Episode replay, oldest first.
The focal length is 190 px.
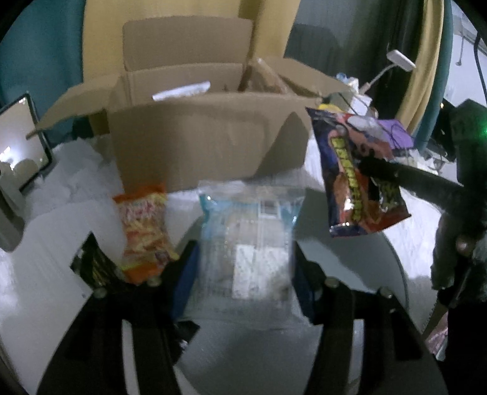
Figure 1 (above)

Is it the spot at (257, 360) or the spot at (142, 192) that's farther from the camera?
spot at (142, 192)
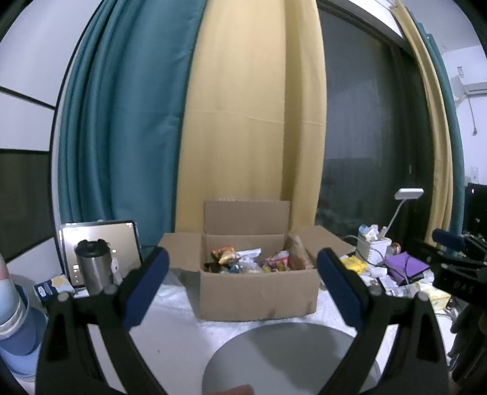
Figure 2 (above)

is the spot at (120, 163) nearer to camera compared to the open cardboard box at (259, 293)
nope
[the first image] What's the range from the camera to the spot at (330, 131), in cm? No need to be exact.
18
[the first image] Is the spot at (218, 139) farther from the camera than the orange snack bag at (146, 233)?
yep
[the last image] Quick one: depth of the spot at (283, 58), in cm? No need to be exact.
53
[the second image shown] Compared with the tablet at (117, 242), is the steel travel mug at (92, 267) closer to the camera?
yep
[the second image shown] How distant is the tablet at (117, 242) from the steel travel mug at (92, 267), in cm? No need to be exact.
18
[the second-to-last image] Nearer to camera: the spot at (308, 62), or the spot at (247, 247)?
spot at (247, 247)
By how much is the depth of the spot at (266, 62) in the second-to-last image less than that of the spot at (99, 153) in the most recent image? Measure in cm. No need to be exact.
10
